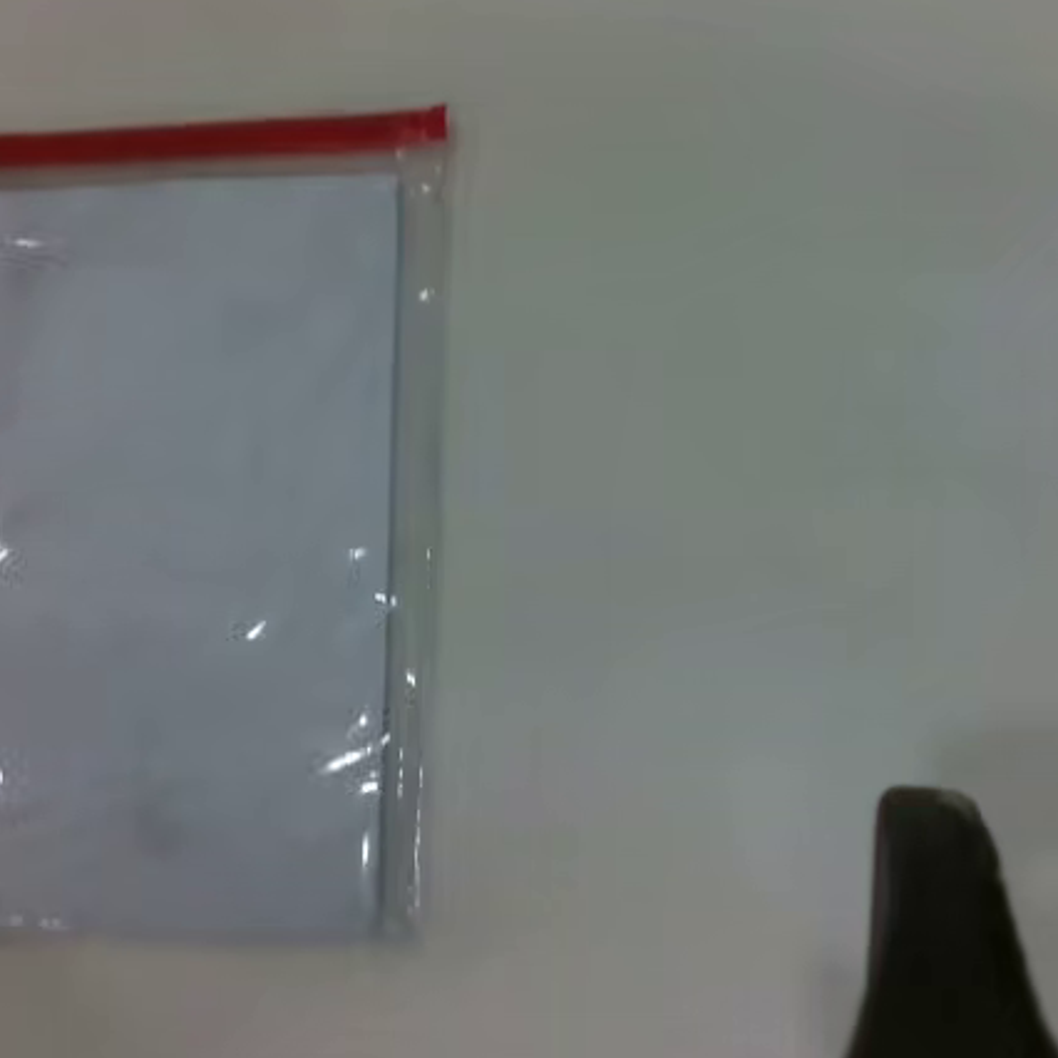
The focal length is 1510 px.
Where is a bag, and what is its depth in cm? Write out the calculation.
Pixel: (142, 545)
Edge pixels: (160, 127), (160, 937)
Size in pixels = 937 − 127 = 810 px
Physical size ≈ 23.8 cm
Depth = focal length × physical size / size in pixels = 1510 × 23.8 / 810 = 44.4 cm
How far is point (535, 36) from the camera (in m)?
0.461
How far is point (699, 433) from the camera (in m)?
0.428
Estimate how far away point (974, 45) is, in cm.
44.2
